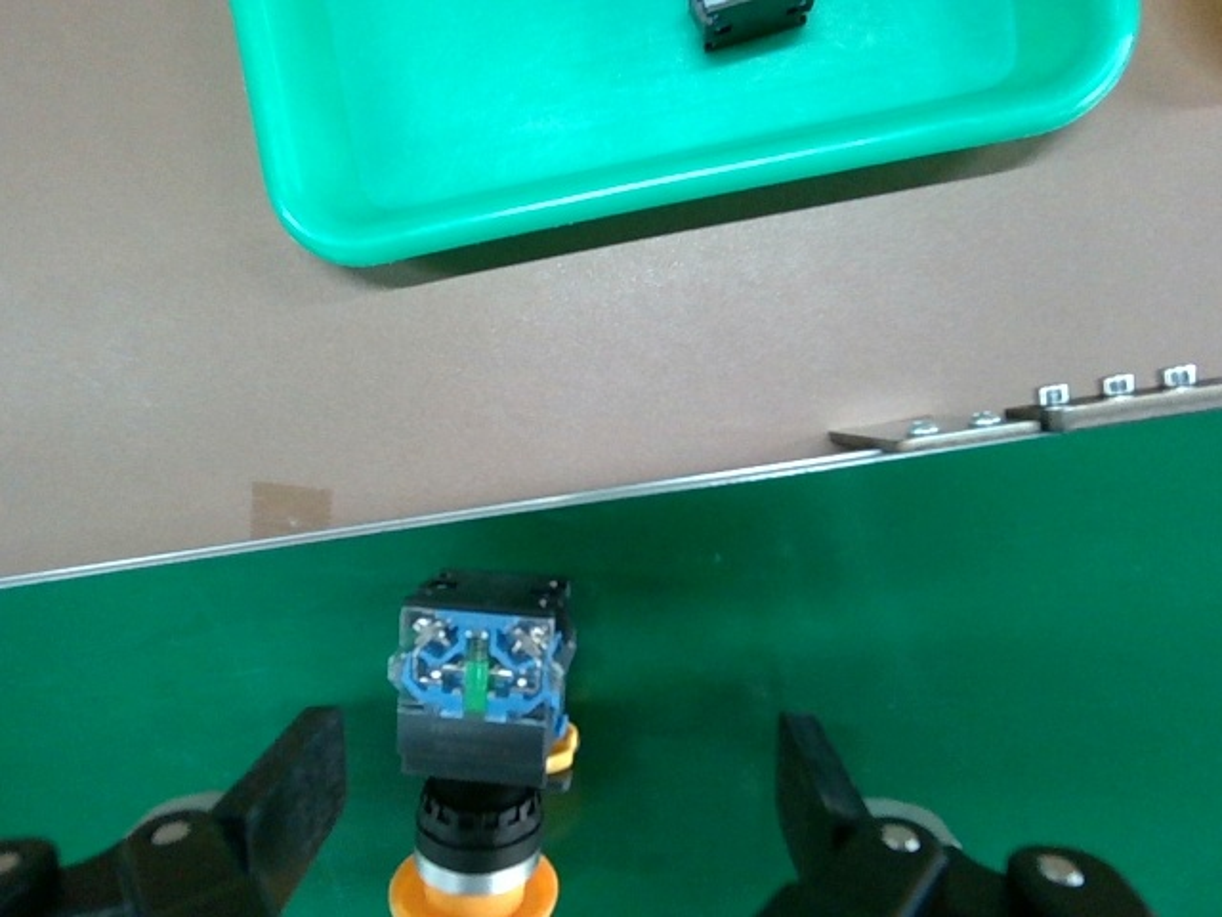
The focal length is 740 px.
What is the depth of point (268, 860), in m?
0.12
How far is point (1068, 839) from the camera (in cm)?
17.5
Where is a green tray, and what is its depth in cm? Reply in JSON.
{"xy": [426, 125], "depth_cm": 24.2}
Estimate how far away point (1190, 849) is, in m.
0.17
